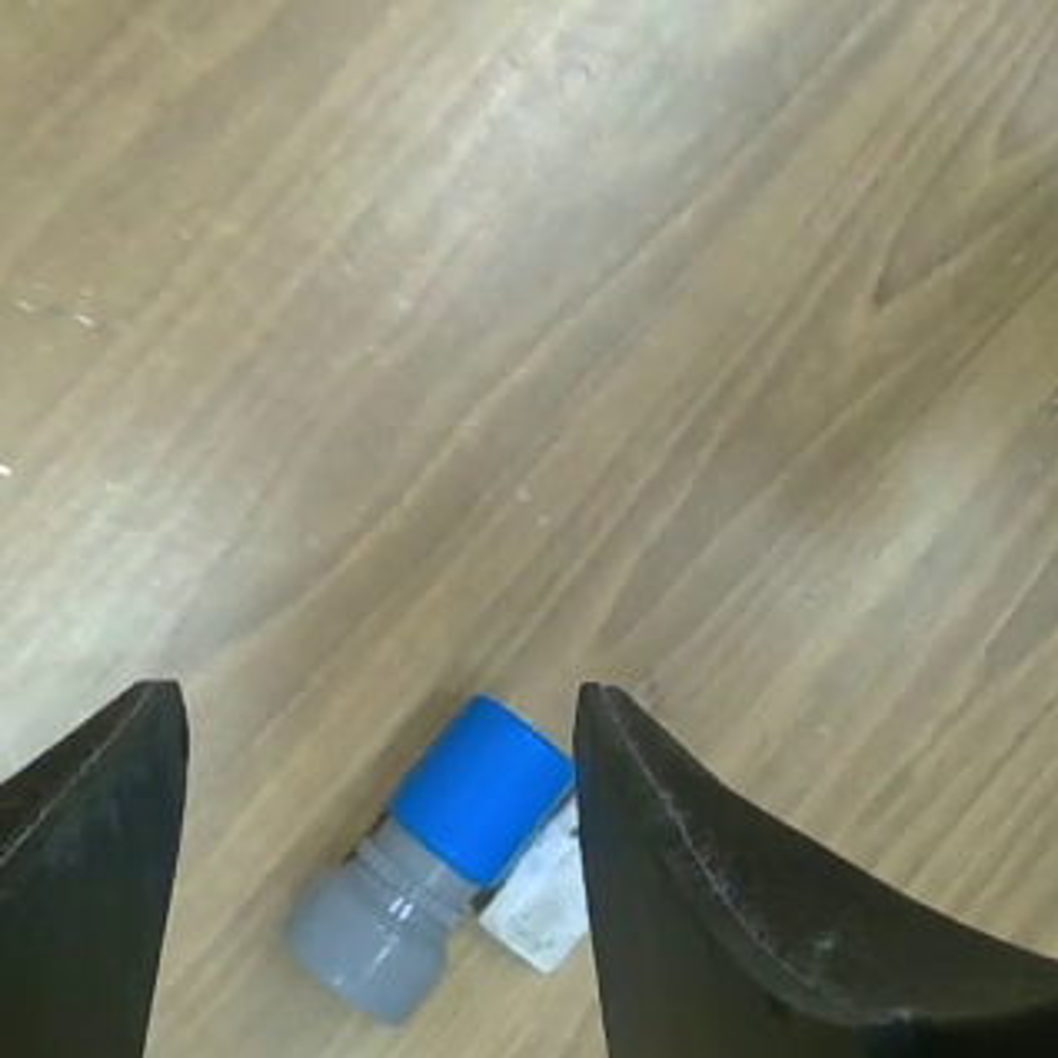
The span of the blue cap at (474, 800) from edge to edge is 1.0 in.
